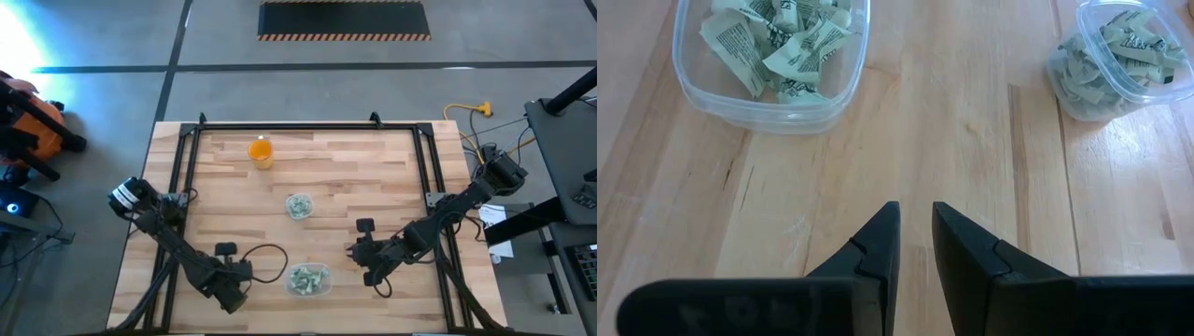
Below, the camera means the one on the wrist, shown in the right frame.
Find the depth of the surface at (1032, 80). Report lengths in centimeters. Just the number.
25.1

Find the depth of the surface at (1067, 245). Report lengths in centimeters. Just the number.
20.5

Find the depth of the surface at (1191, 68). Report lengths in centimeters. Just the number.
20.0

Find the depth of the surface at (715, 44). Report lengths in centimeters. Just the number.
15.4

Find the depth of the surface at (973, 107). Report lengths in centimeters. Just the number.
22.9

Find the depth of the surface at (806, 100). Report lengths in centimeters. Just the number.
16.5

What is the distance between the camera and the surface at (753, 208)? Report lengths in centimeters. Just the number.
17.3

